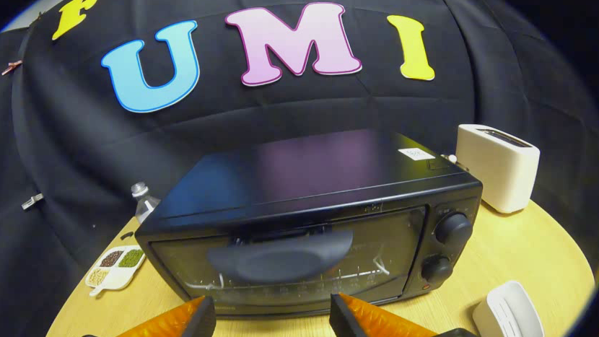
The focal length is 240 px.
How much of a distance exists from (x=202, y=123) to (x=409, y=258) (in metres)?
0.626

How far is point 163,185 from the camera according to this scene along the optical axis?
654 mm

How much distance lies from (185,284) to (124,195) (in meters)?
0.631

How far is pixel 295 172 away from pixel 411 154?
0.441 ft

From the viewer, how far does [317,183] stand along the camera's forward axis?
202mm

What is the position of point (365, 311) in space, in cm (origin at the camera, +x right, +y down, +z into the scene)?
(4.1, 8.9, 10.6)

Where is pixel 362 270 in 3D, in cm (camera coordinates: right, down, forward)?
(6.2, 10.5, 19.5)

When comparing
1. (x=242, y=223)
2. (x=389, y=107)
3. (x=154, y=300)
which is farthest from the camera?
(x=389, y=107)

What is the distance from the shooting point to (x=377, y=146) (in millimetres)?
285

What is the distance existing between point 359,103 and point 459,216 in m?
0.579

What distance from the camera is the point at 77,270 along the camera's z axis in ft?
1.517

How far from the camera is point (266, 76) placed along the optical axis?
2.031ft

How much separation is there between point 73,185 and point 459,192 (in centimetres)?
95.4

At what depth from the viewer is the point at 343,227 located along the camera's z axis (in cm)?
17.0

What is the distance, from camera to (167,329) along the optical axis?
7.5 cm

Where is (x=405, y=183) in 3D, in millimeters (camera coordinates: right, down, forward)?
(89, 11, 183)

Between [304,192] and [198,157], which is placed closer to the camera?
[304,192]

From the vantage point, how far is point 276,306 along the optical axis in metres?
0.212

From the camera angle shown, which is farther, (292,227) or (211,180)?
(211,180)

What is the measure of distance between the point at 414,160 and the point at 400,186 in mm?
69

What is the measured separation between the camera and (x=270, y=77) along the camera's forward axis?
622 millimetres

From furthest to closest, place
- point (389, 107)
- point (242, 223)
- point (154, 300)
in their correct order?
point (389, 107)
point (154, 300)
point (242, 223)

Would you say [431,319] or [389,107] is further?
[389,107]
